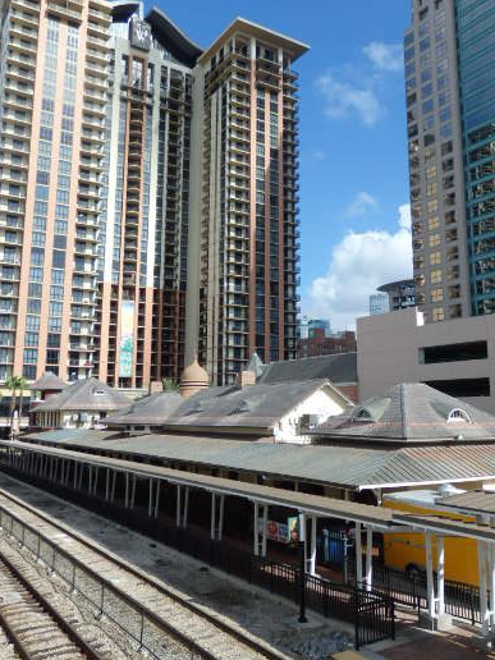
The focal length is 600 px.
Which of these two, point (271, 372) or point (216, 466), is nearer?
point (216, 466)

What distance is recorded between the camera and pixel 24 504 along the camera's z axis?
42.6 m

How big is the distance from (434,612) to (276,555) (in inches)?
403

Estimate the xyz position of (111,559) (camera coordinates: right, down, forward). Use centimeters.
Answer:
(-586, 996, 2646)

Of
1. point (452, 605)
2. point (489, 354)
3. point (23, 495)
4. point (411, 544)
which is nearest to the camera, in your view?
point (452, 605)

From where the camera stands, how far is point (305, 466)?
83.7 ft

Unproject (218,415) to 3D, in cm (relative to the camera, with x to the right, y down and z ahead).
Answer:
(-206, 602, 4241)

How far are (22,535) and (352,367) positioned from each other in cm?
4882

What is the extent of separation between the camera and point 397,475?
898 inches

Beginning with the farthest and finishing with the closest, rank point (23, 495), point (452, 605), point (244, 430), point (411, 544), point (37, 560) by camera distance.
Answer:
point (23, 495) → point (244, 430) → point (37, 560) → point (411, 544) → point (452, 605)

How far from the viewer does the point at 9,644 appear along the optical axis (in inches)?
700

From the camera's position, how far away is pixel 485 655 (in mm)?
14995

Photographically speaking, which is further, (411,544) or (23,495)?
(23,495)

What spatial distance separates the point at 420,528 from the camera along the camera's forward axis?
16295 mm

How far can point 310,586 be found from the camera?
21417 millimetres

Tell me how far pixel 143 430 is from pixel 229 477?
646 inches

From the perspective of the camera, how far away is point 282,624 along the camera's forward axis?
59.9 ft

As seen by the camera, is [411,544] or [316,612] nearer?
[316,612]

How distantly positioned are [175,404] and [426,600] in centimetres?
3416

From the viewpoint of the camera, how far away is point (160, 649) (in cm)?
1654

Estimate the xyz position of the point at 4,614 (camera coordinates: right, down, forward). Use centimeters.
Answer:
(-777, 912, 1971)

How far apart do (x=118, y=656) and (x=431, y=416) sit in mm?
17790

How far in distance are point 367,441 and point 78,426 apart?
49.6 meters
